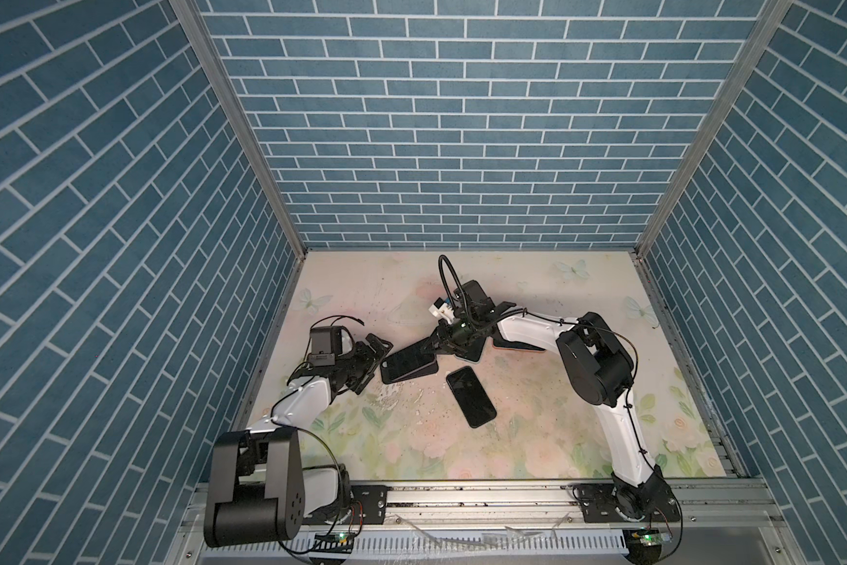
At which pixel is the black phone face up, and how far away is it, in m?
(475, 406), 0.887 m
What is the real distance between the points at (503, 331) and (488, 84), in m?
0.586
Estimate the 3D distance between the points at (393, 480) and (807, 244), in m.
0.959
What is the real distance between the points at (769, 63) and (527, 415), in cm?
94.7
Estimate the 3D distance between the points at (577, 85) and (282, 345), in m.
1.028
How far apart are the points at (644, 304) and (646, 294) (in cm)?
5.2
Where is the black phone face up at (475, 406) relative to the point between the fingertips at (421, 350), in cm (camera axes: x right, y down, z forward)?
13.6, 13.4, -2.4
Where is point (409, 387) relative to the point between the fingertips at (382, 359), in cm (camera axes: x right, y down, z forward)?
6.6, 7.6, 1.5
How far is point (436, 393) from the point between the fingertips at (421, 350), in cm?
11.5
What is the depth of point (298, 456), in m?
0.456
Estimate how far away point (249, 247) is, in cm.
97.5
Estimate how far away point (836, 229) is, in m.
0.632
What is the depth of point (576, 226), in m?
1.194
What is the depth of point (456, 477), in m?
0.792
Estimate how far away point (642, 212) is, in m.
1.156
